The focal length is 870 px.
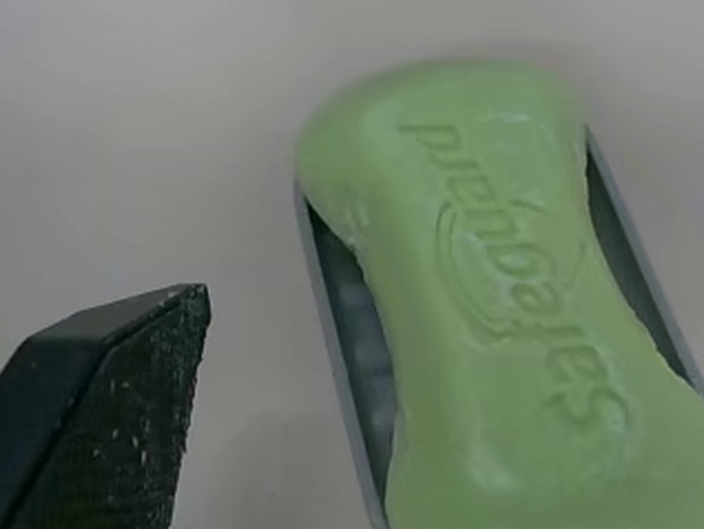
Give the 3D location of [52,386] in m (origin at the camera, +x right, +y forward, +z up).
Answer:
(-0.024, 0.071, -0.010)

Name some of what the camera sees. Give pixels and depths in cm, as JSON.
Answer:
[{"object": "soap", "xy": [514, 326], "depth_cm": 12.0}]

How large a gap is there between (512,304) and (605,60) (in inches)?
3.21

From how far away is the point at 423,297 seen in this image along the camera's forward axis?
12.6cm

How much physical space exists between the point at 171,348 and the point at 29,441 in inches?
1.06

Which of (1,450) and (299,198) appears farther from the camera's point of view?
(299,198)

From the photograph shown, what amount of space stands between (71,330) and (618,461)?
6.9 centimetres

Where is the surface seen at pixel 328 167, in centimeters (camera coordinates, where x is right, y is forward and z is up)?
(-0.4, 14.5, 1.6)

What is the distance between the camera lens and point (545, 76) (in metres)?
0.151

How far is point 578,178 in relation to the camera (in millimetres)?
142

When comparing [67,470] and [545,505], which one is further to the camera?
[545,505]

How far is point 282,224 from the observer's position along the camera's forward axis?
0.534 feet

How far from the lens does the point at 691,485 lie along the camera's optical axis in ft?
0.364

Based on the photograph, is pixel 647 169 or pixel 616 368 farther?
pixel 647 169

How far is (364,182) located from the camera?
0.139 m

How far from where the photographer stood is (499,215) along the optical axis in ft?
0.427

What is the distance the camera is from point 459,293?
0.124 metres
